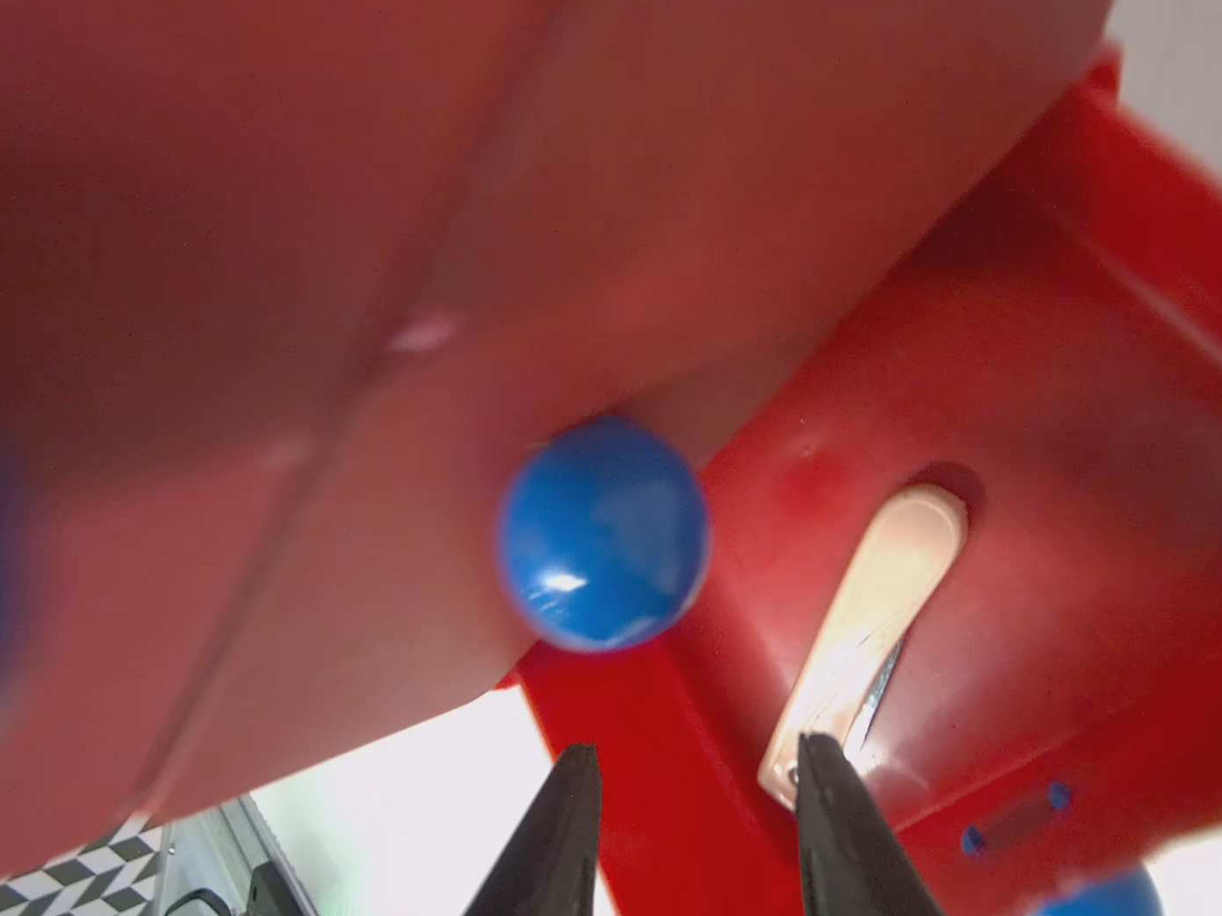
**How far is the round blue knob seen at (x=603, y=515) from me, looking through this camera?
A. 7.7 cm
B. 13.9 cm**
A.

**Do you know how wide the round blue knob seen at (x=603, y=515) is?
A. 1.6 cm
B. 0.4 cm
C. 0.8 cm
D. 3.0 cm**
D.

